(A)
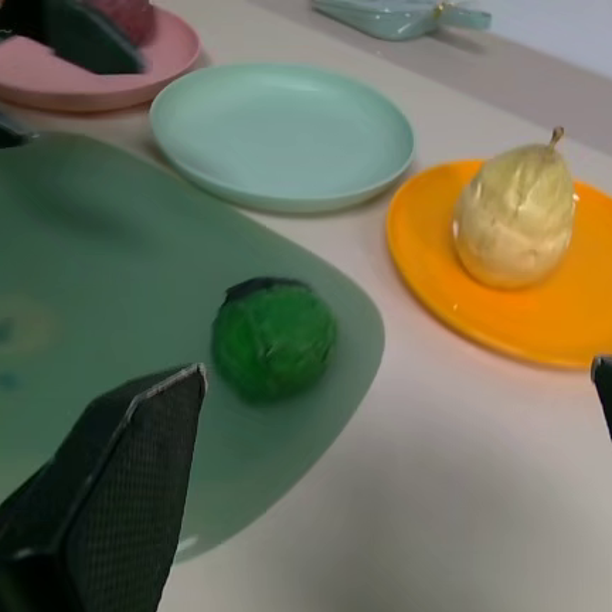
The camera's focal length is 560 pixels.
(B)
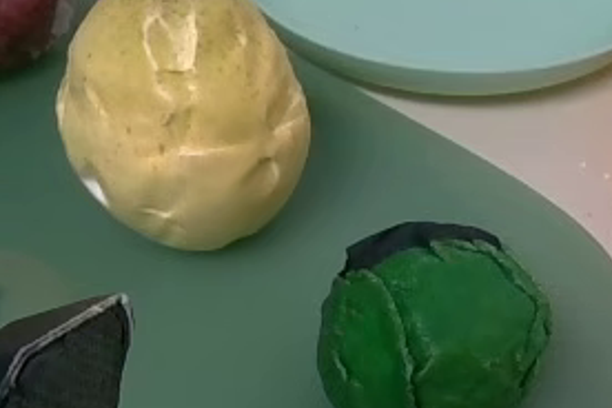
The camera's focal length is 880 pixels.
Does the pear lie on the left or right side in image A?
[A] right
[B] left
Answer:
A
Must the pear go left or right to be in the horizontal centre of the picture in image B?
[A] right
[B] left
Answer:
A
